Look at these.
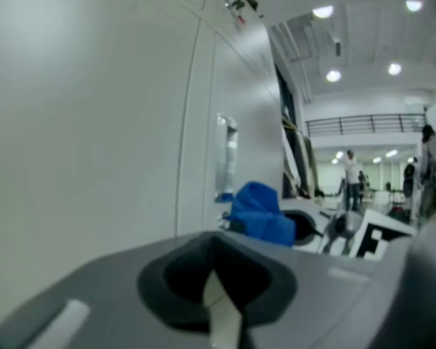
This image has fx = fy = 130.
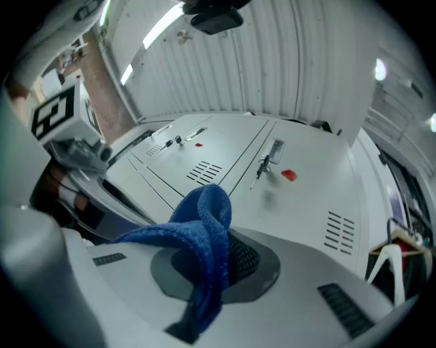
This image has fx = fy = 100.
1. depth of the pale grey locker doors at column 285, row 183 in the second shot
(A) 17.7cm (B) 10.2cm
A
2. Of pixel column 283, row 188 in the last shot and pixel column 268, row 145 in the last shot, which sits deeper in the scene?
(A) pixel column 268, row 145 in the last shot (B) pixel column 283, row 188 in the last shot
A
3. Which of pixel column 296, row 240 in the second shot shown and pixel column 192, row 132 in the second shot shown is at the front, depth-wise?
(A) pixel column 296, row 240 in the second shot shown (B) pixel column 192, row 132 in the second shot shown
A
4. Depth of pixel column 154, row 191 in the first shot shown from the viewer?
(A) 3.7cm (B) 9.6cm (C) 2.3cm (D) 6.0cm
B
